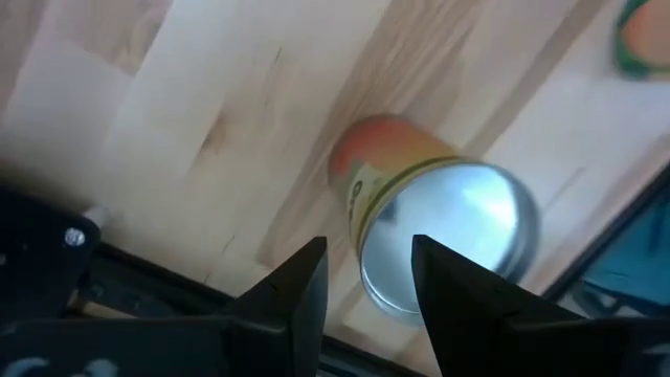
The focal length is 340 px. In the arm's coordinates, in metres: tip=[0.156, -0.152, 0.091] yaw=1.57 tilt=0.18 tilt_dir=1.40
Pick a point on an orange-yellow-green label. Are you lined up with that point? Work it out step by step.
Orange-yellow-green label: pixel (384, 152)
Going straight down, the gripper lands at: (358, 229)
Gap right in the picture: about 0.017 m
Gap up in the picture: about 0.021 m
Picture right, in the arm's axes = (cos(yaw), sin(yaw)) = (cos(1.57), sin(1.57)) = (0.001, 1.000)
Picture up, in the arm's axes = (-sin(yaw), cos(yaw)) = (-1.000, 0.001)
Move = gap right * picture right + gap up * picture up = 0.017 * (0.001, 1.000) + 0.021 * (-1.000, 0.001) = (-0.021, 0.017) m
Goal = tip + move = (0.156, -0.152) + (-0.021, 0.017) = (0.135, -0.135) m
Length of the move = sqrt((-0.021)^2 + 0.017^2) = 0.027 m
Lined up (within 0.02 m)? 0.027 >= 0.02, so no
